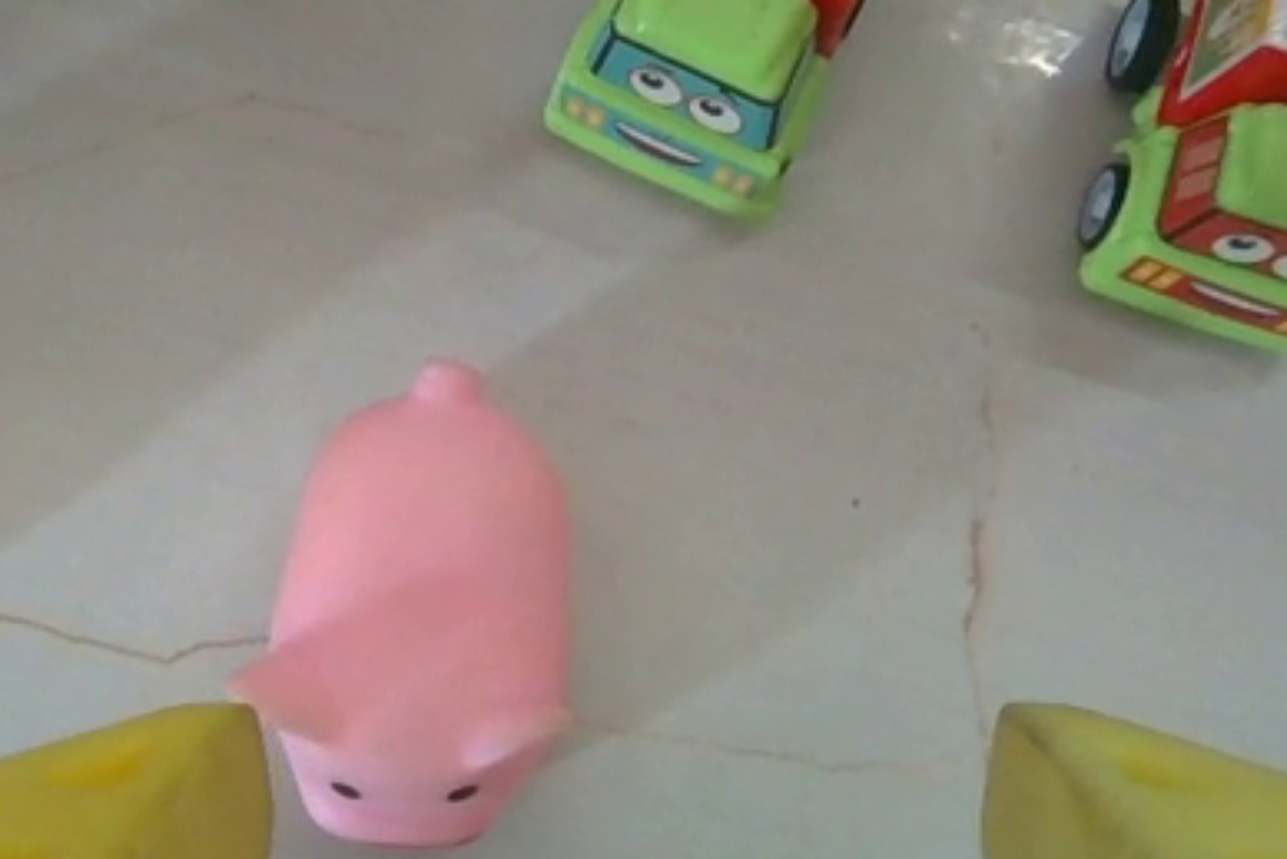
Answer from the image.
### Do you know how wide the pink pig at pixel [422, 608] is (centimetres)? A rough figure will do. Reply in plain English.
Width-wise, the pink pig at pixel [422, 608] comes in at 3 cm.

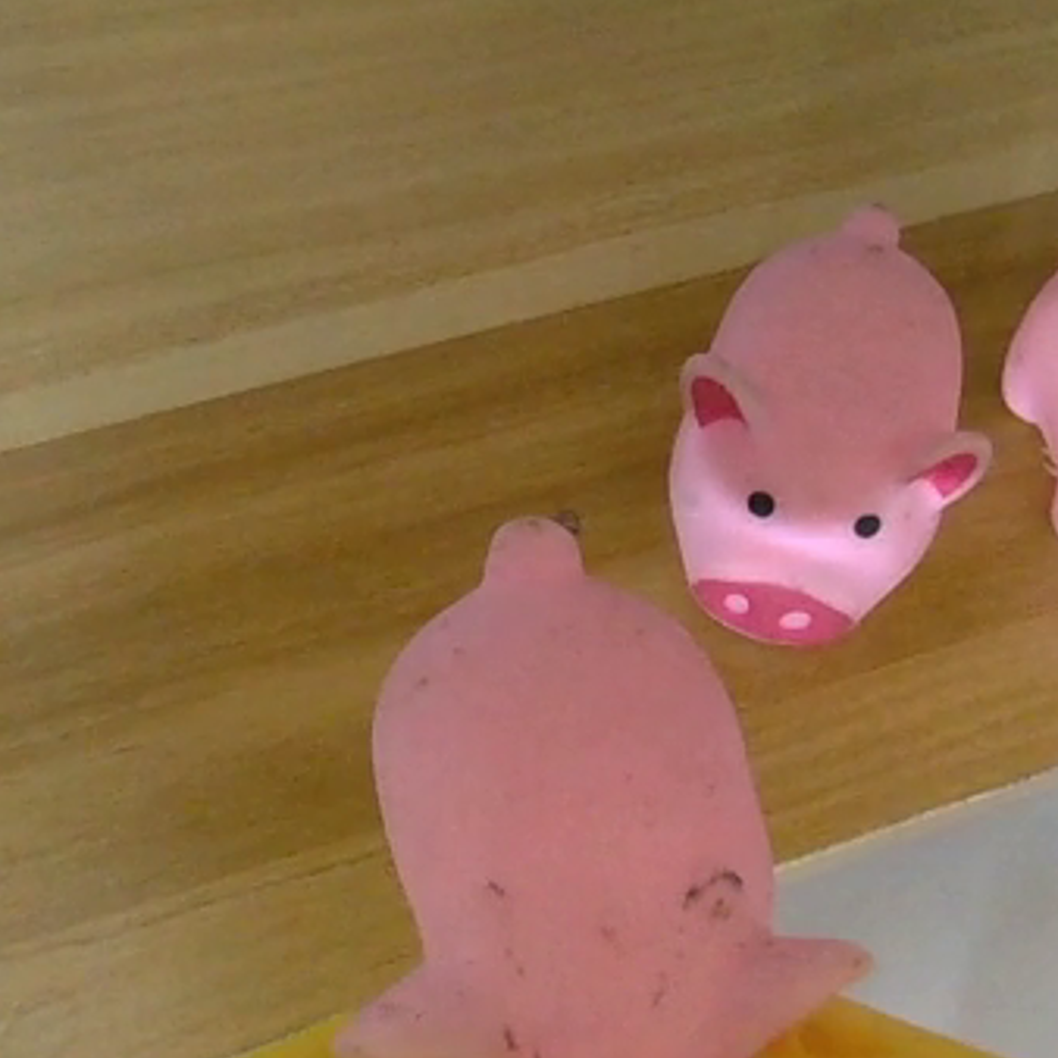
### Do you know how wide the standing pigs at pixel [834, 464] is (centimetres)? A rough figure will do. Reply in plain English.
Width-wise, the standing pigs at pixel [834, 464] comes in at 3 cm.

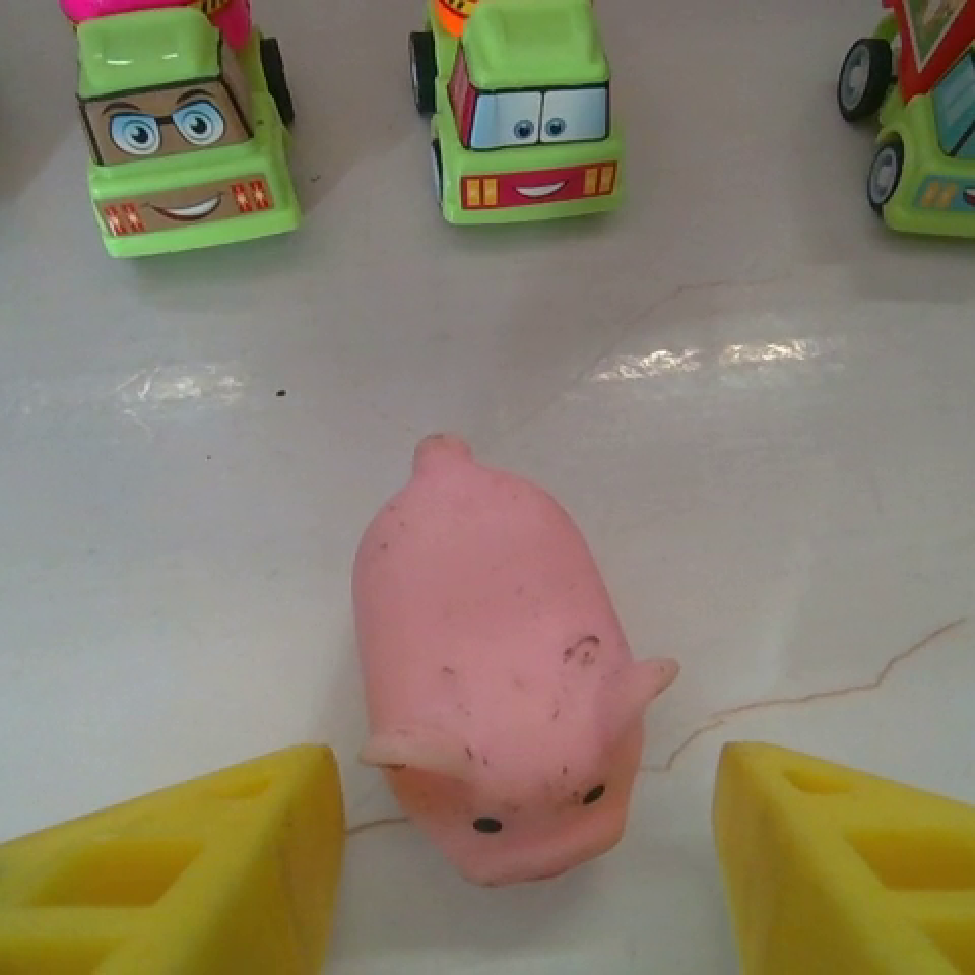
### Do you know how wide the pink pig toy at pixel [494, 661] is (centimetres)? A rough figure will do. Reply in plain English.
Width-wise, the pink pig toy at pixel [494, 661] comes in at 4 cm.

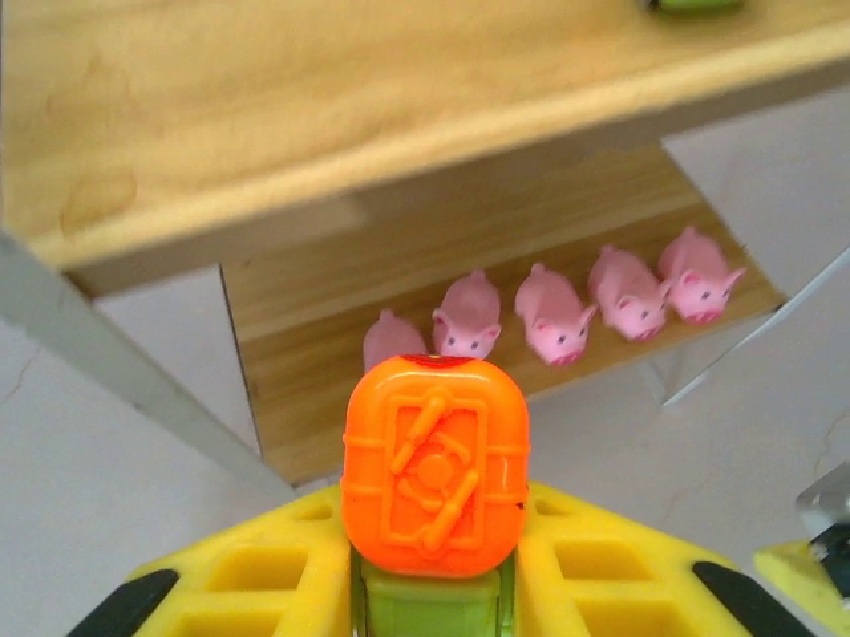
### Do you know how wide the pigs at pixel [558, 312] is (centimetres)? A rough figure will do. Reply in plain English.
Width-wise, the pigs at pixel [558, 312] comes in at 4 cm.

